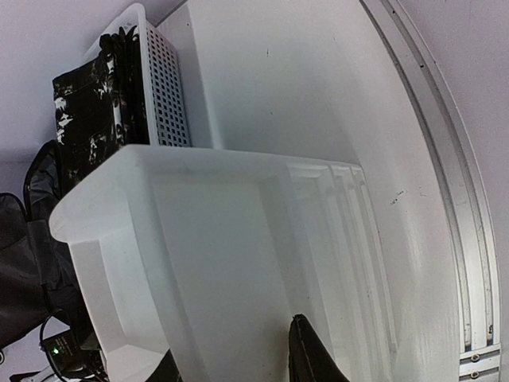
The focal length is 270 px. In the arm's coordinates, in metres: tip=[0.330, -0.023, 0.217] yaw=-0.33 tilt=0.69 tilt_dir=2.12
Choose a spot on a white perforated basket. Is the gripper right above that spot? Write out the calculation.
White perforated basket: pixel (163, 87)
Spot straight below the gripper: (356, 229)
Gap right in the image ≈ -0.230 m
Gap up in the image ≈ 0.183 m
Image right, in the arm's axes = (cos(yaw), sin(yaw)) = (cos(-0.33), sin(-0.33)) = (0.946, -0.324)
Image up, in the arm's axes = (-sin(yaw), cos(yaw)) = (0.324, 0.946)
Move = gap right × image right + gap up × image up = -0.230 × (0.946, -0.324) + 0.183 × (0.324, 0.946) = (-0.158, 0.248) m
Goal = tip + move = (0.330, -0.023) + (-0.158, 0.248) = (0.172, 0.225) m
Length of the move = √((-0.158)² + 0.248²) = 0.294 m
Lined up (within 0.02 m)? 0.294 ≥ 0.02, so no
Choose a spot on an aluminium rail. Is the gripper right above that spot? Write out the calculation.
Aluminium rail: pixel (445, 199)
Spot straight below the gripper: (356, 229)
Gap right in the image ≈ 0.099 m
Gap up in the image ≈ 0.035 m
Image right, in the arm's axes = (cos(yaw), sin(yaw)) = (cos(-0.33), sin(-0.33)) = (0.946, -0.324)
Image up, in the arm's axes = (-sin(yaw), cos(yaw)) = (0.324, 0.946)
Move = gap right × image right + gap up × image up = 0.099 × (0.946, -0.324) + 0.035 × (0.324, 0.946) = (0.105, 0.001) m
Goal = tip + move = (0.330, -0.023) + (0.105, 0.001) = (0.435, -0.022) m
Length of the move = √(0.105² + 0.001²) = 0.105 m
Lined up (within 0.02 m)? 0.105 ≥ 0.02, so no
